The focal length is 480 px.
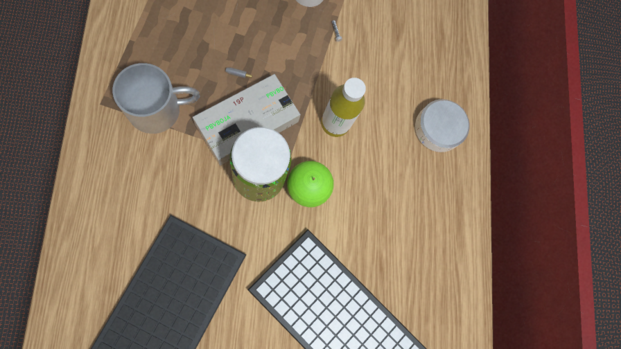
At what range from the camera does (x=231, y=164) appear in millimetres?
639

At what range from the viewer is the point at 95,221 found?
0.720m

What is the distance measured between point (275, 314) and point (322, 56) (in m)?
0.433

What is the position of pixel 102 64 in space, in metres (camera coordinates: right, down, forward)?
(-0.337, -0.178, 0.773)

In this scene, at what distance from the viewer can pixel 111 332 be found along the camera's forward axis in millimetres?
674

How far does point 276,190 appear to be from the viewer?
0.709 m

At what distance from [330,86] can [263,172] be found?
0.855ft

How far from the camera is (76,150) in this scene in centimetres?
73.9

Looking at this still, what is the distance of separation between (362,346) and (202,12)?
0.603 metres

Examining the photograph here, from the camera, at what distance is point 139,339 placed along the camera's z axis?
2.221ft

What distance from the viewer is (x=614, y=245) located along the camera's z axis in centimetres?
158.9

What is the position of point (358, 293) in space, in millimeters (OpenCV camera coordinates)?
(73, 181, 729)

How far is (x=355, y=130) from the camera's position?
80.3 centimetres

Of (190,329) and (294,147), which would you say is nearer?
(190,329)

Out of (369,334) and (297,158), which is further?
(297,158)

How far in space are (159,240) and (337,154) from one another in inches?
12.19

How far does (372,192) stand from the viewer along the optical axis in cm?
78.4

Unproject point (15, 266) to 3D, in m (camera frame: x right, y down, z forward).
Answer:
(-0.831, 0.261, 1.346)

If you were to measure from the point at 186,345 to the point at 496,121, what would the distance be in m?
0.686

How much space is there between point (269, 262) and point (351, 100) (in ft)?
0.909

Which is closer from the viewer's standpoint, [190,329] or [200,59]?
[190,329]
